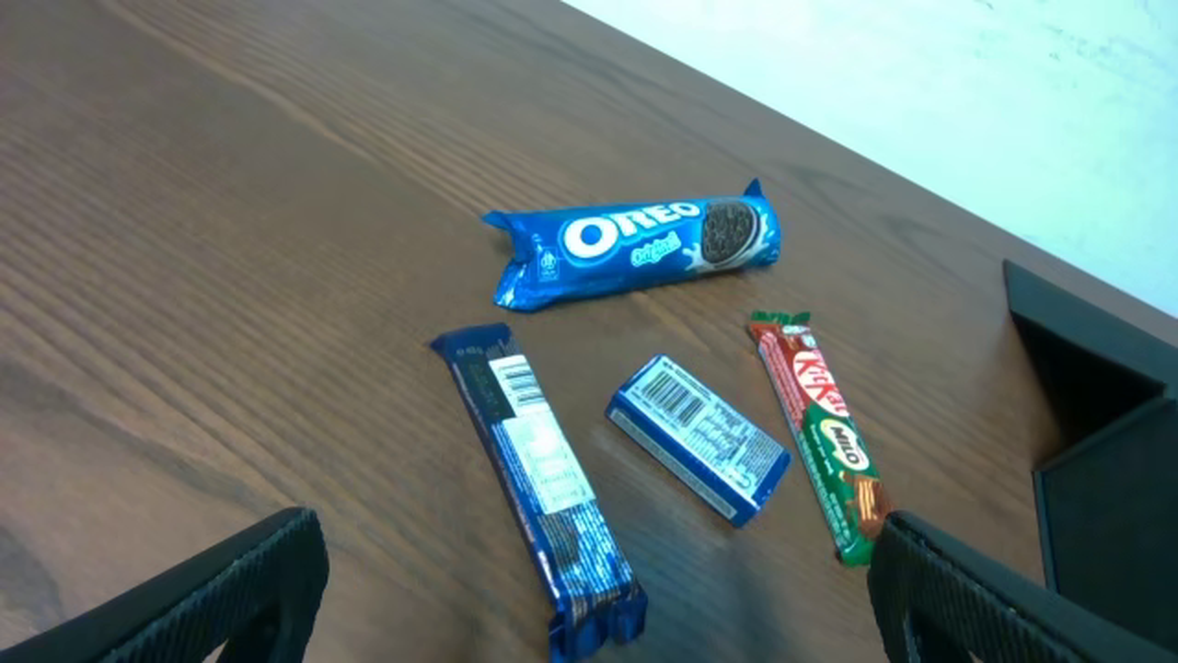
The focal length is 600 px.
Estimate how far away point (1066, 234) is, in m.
0.55
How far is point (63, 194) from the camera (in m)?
0.27
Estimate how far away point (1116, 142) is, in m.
0.50
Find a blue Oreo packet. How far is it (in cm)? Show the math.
Position in the image: (608, 249)
Edge pixels: (629, 202), (640, 286)
Apparent size = √((640 − 629)² + (286 − 202)²) = 85 px
True size ≈ 4.5 cm
Distance from the camera = focal length × true size ÷ apparent size = 600 × 4.5 ÷ 85 = 31.8 cm
